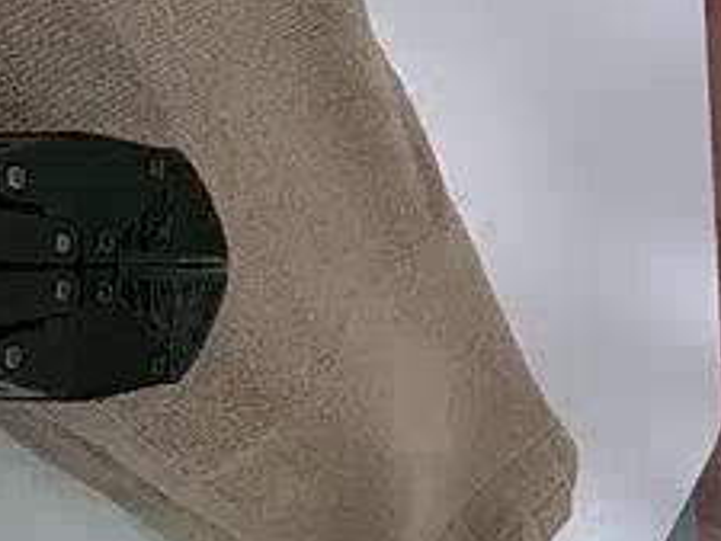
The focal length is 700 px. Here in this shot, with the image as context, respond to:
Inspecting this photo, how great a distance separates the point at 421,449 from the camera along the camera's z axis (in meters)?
0.32

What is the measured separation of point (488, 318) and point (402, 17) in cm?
14.3

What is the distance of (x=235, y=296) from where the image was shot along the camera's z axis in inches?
9.25

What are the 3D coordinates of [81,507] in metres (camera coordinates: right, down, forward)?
(-0.085, 0.074, 0.229)

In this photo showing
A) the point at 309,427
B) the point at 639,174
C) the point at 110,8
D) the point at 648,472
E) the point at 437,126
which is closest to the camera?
the point at 110,8

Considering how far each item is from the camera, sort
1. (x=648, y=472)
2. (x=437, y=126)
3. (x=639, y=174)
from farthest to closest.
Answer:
(x=648, y=472) → (x=639, y=174) → (x=437, y=126)

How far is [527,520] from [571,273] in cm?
15.0

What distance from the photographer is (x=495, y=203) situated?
34.9 centimetres

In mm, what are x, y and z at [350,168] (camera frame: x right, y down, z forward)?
(-3, -37, 255)

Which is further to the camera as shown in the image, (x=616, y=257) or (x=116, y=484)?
(x=616, y=257)

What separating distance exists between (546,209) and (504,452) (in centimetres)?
13.7

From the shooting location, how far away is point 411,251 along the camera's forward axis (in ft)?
0.94

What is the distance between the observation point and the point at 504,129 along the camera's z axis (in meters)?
0.34

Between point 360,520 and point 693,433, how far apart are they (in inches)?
20.33

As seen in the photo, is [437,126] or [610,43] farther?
[610,43]

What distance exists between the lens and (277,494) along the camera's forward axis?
0.26 m

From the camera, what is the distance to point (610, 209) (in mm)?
440

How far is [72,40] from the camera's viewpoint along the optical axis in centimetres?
18.9

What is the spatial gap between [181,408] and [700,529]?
4.46 metres

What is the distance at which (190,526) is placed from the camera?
0.25m

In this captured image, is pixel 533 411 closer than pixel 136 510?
No

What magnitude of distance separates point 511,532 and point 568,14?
0.933 feet

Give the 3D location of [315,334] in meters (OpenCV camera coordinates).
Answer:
(-0.015, 0.024, 0.261)
